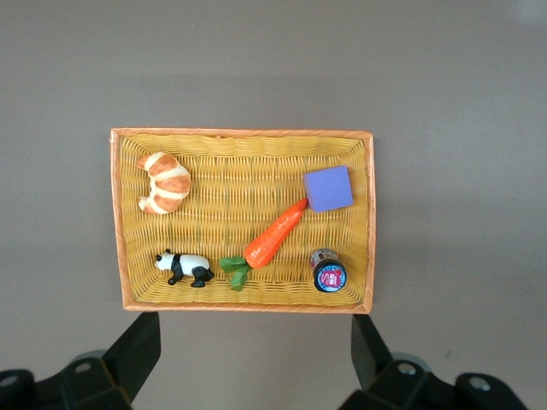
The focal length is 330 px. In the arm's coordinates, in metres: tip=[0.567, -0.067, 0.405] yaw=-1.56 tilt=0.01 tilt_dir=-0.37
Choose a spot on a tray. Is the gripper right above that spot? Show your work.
Tray: pixel (245, 171)
Where the gripper would land: (269, 229)
Error right in the picture ≈ -0.037 m
Error up in the picture ≈ 0.096 m
Picture right, in the arm's axes = (cos(yaw), sin(yaw)) = (cos(-1.56), sin(-1.56)) = (0.011, -1.000)
Picture up, in the arm's axes = (-sin(yaw), cos(yaw)) = (1.000, 0.011)
Move = error right × picture right + error up × picture up = -0.037 × (0.011, -1.000) + 0.096 × (1.000, 0.011) = (0.096, 0.038) m
New position = tip + move = (0.567, -0.067) + (0.096, 0.038) = (0.663, -0.029) m
Length of the move = √(0.096² + 0.038²) = 0.103 m
Lined up (within 0.02 m)? 0.103 ≥ 0.02, so no
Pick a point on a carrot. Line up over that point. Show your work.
Carrot: pixel (261, 251)
Where the gripper would land: (269, 229)
Error right in the picture ≈ -0.013 m
Error up in the picture ≈ -0.033 m
Picture right, in the arm's axes = (cos(yaw), sin(yaw)) = (cos(-1.56), sin(-1.56)) = (0.011, -1.000)
Picture up, in the arm's axes = (-sin(yaw), cos(yaw)) = (1.000, 0.011)
Move = error right × picture right + error up × picture up = -0.013 × (0.011, -1.000) + (-0.033) × (1.000, 0.011) = (-0.033, 0.013) m
New position = tip + move = (0.567, -0.067) + (-0.033, 0.013) = (0.534, -0.054) m
Length of the move = √((-0.033)² + 0.013²) = 0.035 m
Lined up before moving (within 0.02 m)? 0.035 ≥ 0.02, so no
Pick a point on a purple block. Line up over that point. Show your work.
Purple block: pixel (327, 185)
Where the gripper would land: (269, 229)
Error right in the picture ≈ 0.091 m
Error up in the picture ≈ 0.069 m
Picture right, in the arm's axes = (cos(yaw), sin(yaw)) = (cos(-1.56), sin(-1.56)) = (0.011, -1.000)
Picture up, in the arm's axes = (-sin(yaw), cos(yaw)) = (1.000, 0.011)
Move = error right × picture right + error up × picture up = 0.091 × (0.011, -1.000) + 0.069 × (1.000, 0.011) = (0.070, -0.090) m
New position = tip + move = (0.567, -0.067) + (0.070, -0.090) = (0.637, -0.157) m
Length of the move = √(0.070² + (-0.090)²) = 0.114 m
Lined up before moving (within 0.02 m)? 0.114 ≥ 0.02, so no
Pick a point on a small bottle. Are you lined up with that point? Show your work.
Small bottle: pixel (329, 272)
Where the gripper would land: (269, 229)
Error right in the picture ≈ 0.088 m
Error up in the picture ≈ -0.058 m
Picture right, in the arm's axes = (cos(yaw), sin(yaw)) = (cos(-1.56), sin(-1.56)) = (0.011, -1.000)
Picture up, in the arm's axes = (-sin(yaw), cos(yaw)) = (1.000, 0.011)
Move = error right × picture right + error up × picture up = 0.088 × (0.011, -1.000) + (-0.058) × (1.000, 0.011) = (-0.057, -0.089) m
New position = tip + move = (0.567, -0.067) + (-0.057, -0.089) = (0.510, -0.156) m
Length of the move = √((-0.057)² + (-0.089)²) = 0.106 m
Lined up (within 0.02 m)? 0.106 ≥ 0.02, so no
